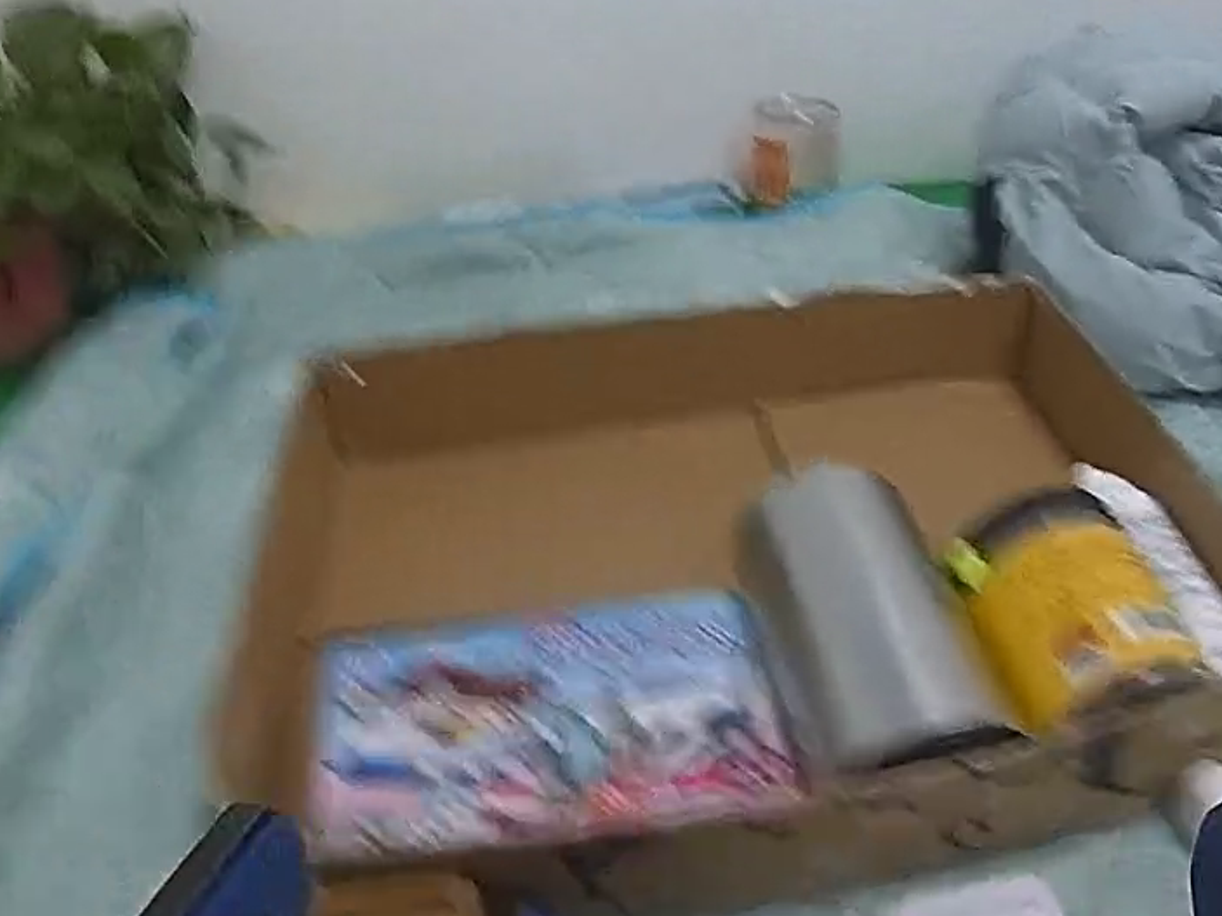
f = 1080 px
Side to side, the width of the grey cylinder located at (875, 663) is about 75 millimeters.
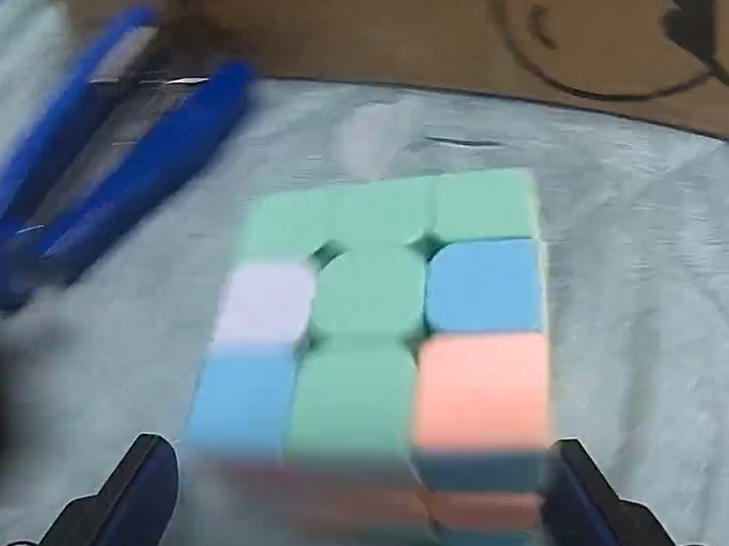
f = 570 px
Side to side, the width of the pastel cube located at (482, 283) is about 21 millimeters.
